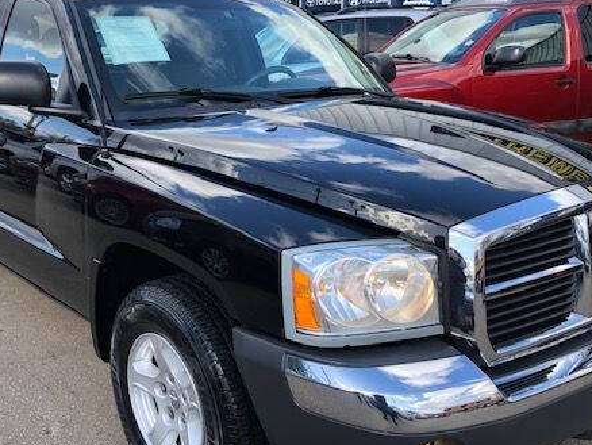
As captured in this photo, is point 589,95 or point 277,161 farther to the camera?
point 589,95

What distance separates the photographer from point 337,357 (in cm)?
205

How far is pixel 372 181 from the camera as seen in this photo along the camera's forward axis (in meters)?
2.30

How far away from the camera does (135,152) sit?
276 cm

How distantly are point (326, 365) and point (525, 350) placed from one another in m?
0.59

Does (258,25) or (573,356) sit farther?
(258,25)

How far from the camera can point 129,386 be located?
2810mm

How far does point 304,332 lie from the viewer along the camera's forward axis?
2.09 m

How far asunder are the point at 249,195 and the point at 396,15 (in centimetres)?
794

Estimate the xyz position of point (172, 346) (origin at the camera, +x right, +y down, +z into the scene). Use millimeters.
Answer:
(-401, 403, 2488)

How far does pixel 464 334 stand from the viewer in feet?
6.88

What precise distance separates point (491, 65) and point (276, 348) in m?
5.49

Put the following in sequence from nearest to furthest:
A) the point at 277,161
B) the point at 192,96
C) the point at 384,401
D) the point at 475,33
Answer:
the point at 384,401
the point at 277,161
the point at 192,96
the point at 475,33

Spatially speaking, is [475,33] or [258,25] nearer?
[258,25]

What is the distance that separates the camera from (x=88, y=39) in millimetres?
3132

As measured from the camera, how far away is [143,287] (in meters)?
2.61

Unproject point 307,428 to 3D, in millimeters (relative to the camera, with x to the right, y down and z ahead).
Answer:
(31, 555, 2075)

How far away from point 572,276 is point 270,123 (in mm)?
1213

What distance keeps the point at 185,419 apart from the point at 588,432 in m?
1.28

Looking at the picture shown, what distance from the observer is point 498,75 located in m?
7.05

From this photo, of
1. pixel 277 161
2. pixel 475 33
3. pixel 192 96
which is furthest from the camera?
pixel 475 33

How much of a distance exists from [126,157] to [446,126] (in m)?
1.21

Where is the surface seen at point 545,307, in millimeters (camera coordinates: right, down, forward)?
(727, 249, 2266)
